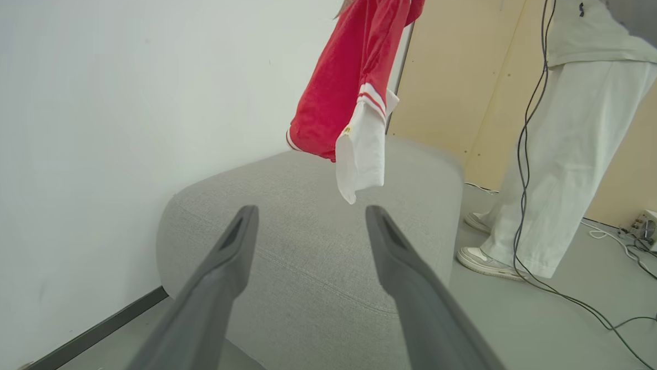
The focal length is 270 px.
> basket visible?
No.
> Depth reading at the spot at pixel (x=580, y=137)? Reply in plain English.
The scene depth at the spot at pixel (x=580, y=137) is 78.8 cm.
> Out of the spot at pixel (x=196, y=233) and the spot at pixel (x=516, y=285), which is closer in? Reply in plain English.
Of the spot at pixel (x=196, y=233) and the spot at pixel (x=516, y=285), the one in front from the camera's view is the spot at pixel (x=196, y=233).
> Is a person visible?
Yes.
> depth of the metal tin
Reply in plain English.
There isn't a metal tin in this view.
